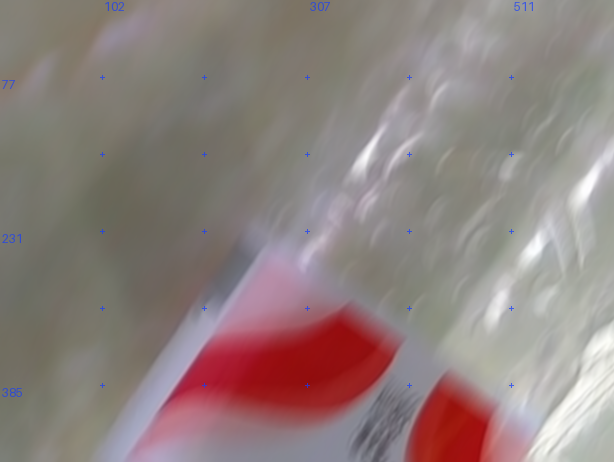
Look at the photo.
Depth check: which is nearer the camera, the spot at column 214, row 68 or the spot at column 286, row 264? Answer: the spot at column 286, row 264
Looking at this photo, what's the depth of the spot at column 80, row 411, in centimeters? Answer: 17.3 centimetres
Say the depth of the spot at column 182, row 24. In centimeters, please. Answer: 17.4 centimetres
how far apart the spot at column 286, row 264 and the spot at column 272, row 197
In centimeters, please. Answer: 5.5 centimetres
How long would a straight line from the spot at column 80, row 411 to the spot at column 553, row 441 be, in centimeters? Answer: 10.8 centimetres
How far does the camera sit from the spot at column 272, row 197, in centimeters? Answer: 17.7 centimetres
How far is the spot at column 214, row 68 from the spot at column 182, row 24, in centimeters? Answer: 1.2 centimetres
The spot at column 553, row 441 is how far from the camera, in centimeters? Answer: 18.6 centimetres
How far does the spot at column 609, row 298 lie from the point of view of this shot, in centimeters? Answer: 17.6 centimetres
